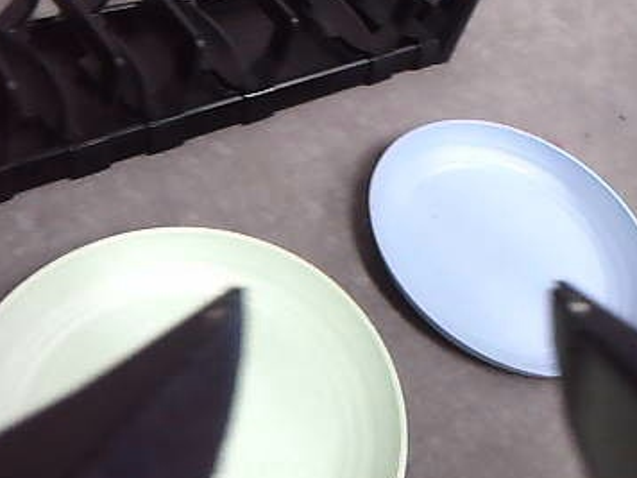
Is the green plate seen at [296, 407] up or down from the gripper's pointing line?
Down.
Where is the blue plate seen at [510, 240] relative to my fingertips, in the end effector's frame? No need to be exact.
3in right, 7in down and 14in forward.
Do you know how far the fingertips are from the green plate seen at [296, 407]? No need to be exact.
12in.
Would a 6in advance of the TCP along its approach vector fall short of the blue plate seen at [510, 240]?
Yes.
